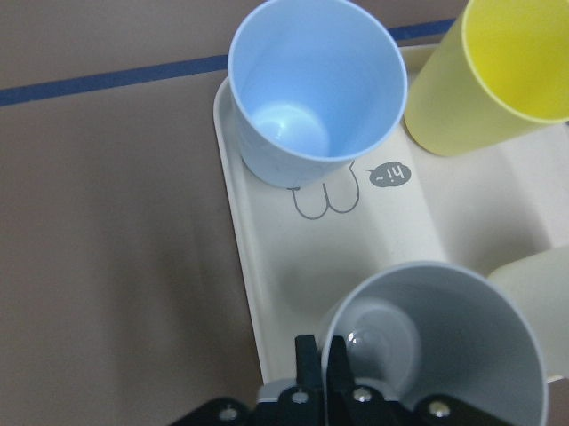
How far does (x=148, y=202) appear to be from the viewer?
9.04 inches

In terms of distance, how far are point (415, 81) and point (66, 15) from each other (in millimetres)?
210

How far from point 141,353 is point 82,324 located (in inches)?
1.33

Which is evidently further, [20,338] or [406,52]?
[406,52]

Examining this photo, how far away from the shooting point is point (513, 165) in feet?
0.92

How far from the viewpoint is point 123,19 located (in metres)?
0.25

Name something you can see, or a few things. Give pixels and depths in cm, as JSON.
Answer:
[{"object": "light-blue cup", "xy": [316, 88], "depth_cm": 22.9}, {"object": "tray", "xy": [257, 292], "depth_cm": 23.0}, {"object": "IKEA cup", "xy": [444, 346], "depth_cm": 19.4}, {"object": "cream cup", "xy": [537, 274], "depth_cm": 20.5}]

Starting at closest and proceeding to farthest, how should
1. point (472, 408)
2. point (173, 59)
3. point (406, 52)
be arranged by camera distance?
point (472, 408) < point (173, 59) < point (406, 52)

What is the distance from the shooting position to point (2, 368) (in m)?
0.20

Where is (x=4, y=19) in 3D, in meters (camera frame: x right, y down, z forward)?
(-0.161, -0.112, 0.234)

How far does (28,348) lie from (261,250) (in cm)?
12.7

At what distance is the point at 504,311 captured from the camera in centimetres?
15.6

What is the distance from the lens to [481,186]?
10.67 inches

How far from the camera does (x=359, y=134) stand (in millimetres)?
208

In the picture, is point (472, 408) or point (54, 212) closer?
point (472, 408)

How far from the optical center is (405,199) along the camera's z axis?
0.850ft

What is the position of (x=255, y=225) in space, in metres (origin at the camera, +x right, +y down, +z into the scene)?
(-0.018, 0.006, 0.238)

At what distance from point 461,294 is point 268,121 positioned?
14.5 centimetres
